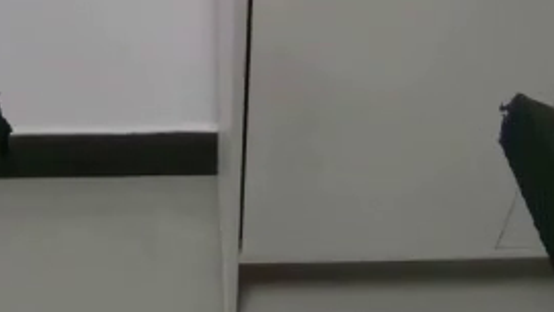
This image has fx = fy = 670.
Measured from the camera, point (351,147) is five hundred twenty-two millimetres away.
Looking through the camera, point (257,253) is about five hundred eighty-eight millimetres away.
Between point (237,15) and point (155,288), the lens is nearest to point (237,15).
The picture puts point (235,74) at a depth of four hundred fifty-seven millimetres.
